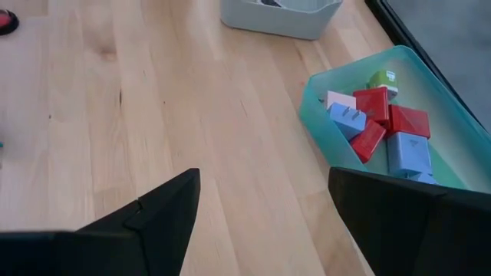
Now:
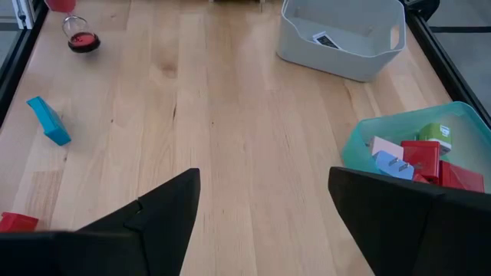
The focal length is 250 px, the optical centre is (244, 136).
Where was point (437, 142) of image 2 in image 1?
[385, 88]
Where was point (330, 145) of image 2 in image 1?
[287, 106]
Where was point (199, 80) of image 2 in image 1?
[141, 59]
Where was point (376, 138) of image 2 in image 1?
[329, 92]
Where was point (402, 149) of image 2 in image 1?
[354, 99]
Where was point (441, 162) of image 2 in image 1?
[390, 105]
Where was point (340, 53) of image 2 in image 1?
[284, 11]
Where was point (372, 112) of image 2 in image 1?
[324, 68]
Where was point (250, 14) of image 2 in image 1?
out of view
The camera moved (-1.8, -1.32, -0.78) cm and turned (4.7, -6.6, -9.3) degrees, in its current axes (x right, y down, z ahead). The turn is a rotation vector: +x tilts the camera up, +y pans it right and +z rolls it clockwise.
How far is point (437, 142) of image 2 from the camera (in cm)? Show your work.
Same point in image 1: (385, 88)
Lens distortion: small
Corrected for the turn = (385, 88) rotated by (-4.7, 6.6, 9.3) degrees = (429, 133)
Shift in y = 133 - 142 = -9 px, too small to triangulate
Depth by eye ≈ 33.4 cm
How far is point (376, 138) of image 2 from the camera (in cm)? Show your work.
Same point in image 1: (329, 92)
Lens distortion: small
Corrected for the turn = (329, 92) rotated by (-4.7, 6.6, 9.3) degrees = (366, 128)
Shift in x = 366 - 376 = -10 px
Pixels from centre = 366 - 244 = 122 px
Depth = (focal length × move right - pixels from centre × move ahead) / shift = (250 × (-1.8) - 122 × (-0.78)) / (-10) = (-450 - (-95.16)) / (-10) = -354.84 / (-10) = 35.5 cm
